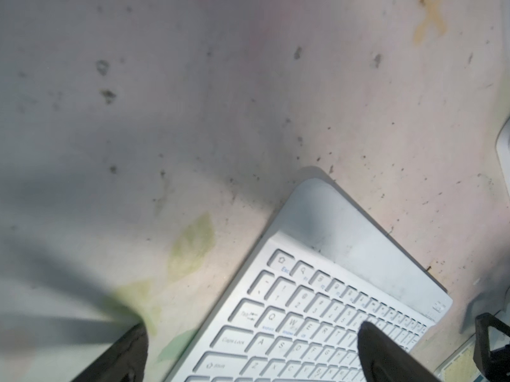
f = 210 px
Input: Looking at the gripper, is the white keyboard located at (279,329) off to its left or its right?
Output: That's right.
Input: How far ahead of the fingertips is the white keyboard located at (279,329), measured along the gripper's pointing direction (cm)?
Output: Something like 2.3 centimetres.
